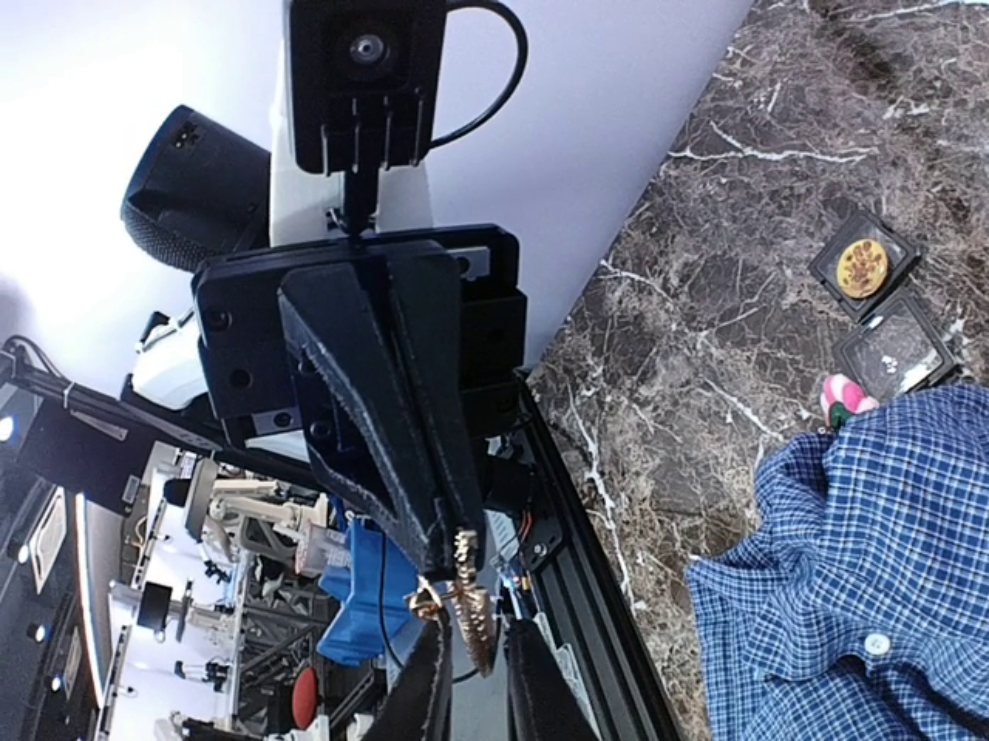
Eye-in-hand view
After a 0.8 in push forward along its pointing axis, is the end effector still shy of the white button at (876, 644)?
yes
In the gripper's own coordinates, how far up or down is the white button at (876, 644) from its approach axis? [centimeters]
9.6 cm down
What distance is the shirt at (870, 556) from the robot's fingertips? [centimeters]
~15.6 cm
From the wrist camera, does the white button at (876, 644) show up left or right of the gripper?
right
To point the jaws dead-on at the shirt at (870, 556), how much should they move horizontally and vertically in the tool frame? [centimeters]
14.4 cm right; 4.0 cm down
